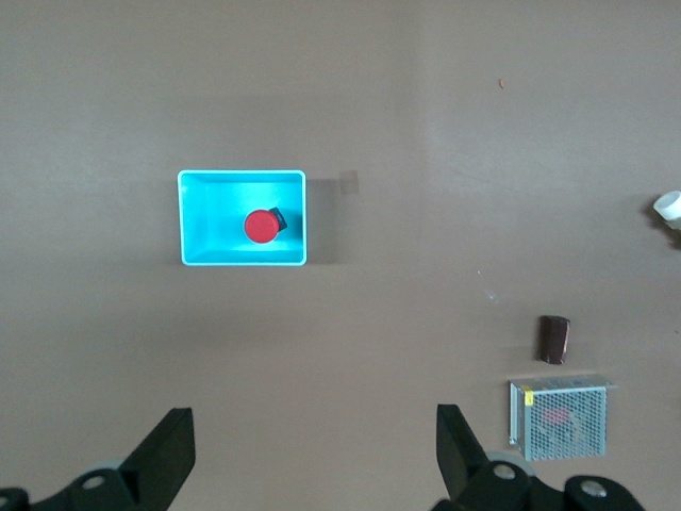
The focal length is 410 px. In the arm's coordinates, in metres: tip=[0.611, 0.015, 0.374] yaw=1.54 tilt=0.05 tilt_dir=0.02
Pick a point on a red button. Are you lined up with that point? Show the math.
Red button: pixel (261, 226)
Going straight down, the gripper lands at: (335, 265)
Error right in the picture: about -0.081 m
Error up in the picture: about 0.060 m
Picture right, in the arm's axes = (cos(yaw), sin(yaw)) = (cos(1.54), sin(1.54)) = (0.031, 1.000)
Picture up, in the arm's axes = (-sin(yaw), cos(yaw)) = (-1.000, 0.031)
Move = error right * picture right + error up * picture up = -0.081 * (0.031, 1.000) + 0.060 * (-1.000, 0.031) = (-0.063, -0.079) m
Target = tip + move = (0.611, 0.015) + (-0.063, -0.079) = (0.548, -0.064) m
Length of the move = sqrt((-0.063)^2 + (-0.079)^2) = 0.101 m
Lined up (within 0.02 m)? 0.101 >= 0.02, so no
